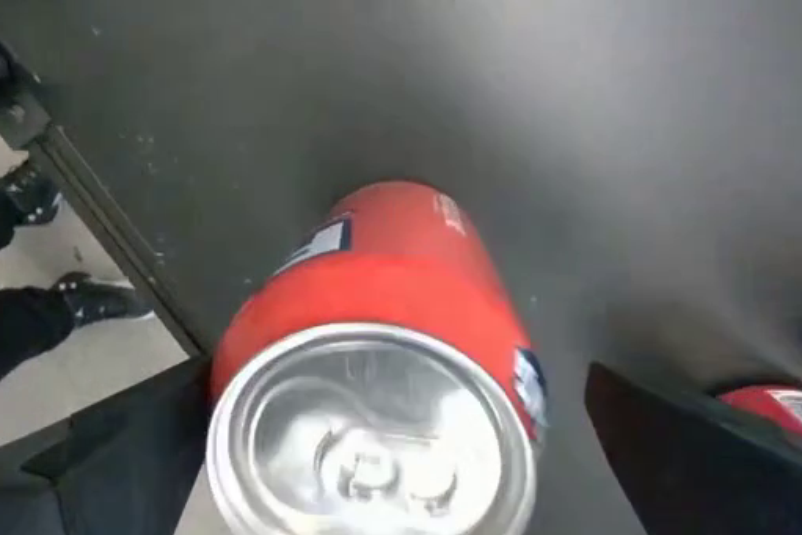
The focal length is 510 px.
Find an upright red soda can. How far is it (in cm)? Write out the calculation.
Location: (371, 424)
Edge pixels: (212, 372), (540, 372)
Size in the image = 540 - 212 = 328 px
Real size ≈ 5.8 cm
Depth = focal length * real size / size in the image = 510 * 5.8 / 328 = 9.0 cm
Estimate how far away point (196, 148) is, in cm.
19.3
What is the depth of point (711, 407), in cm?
8.0
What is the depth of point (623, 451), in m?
0.094
